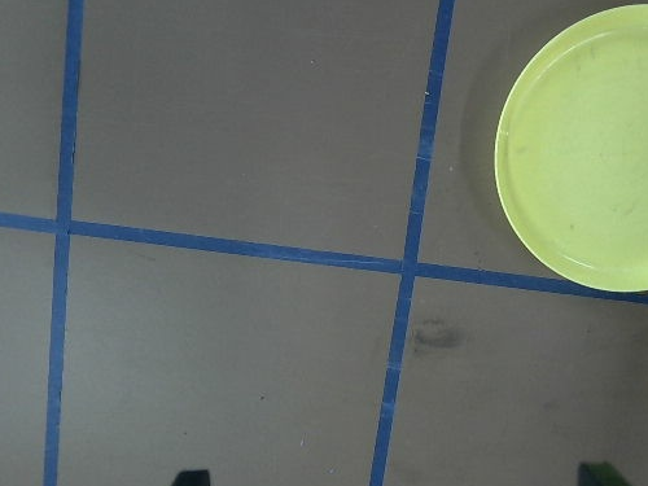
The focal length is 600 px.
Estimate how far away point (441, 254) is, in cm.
42.0
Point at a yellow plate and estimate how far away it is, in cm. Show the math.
Pixel: (627, 145)
Edge pixels: (625, 5), (625, 292)
Apparent size = 292 - 5 = 287 px
Physical size ~ 18.6 cm
Depth = focal length * physical size / apparent size = 600 * 18.6 / 287 = 38.9 cm
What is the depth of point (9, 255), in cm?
42.2
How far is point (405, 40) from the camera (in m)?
0.40
